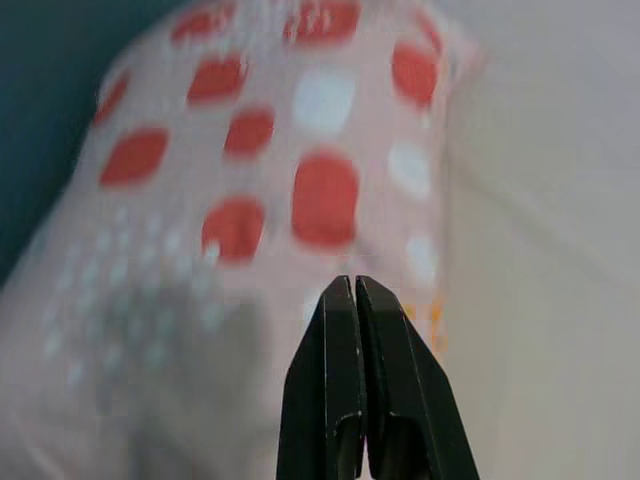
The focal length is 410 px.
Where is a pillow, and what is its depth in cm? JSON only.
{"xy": [261, 162], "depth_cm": 28.9}
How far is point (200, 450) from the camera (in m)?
0.217
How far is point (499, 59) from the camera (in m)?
0.522
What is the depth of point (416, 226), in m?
0.299
